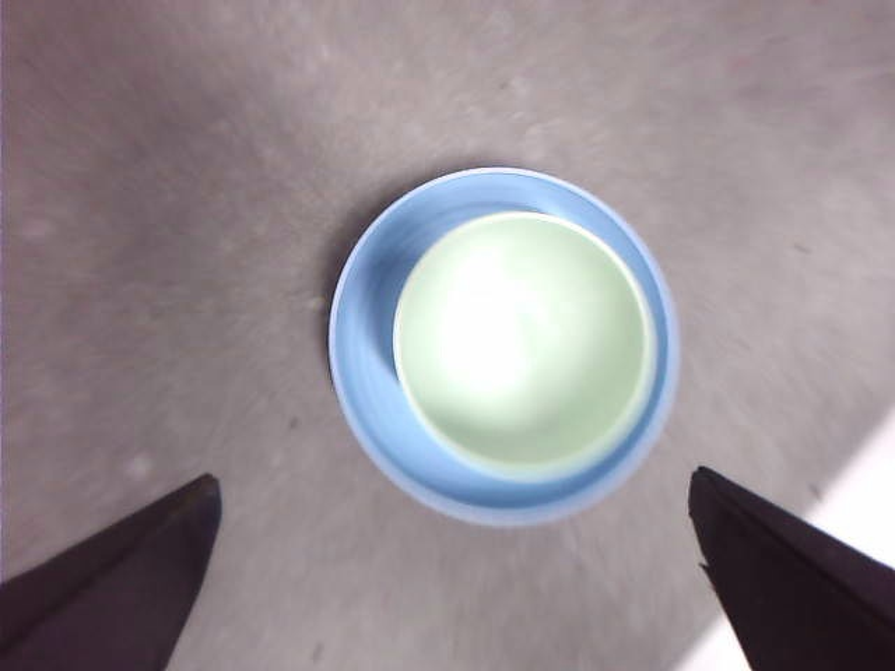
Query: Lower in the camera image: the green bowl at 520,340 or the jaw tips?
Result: the jaw tips
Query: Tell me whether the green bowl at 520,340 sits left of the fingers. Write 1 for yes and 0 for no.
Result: 0
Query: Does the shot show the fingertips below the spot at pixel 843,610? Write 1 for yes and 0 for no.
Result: 0
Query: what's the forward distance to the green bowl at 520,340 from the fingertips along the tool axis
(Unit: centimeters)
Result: 25 cm
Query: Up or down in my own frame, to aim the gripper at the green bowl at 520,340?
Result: down
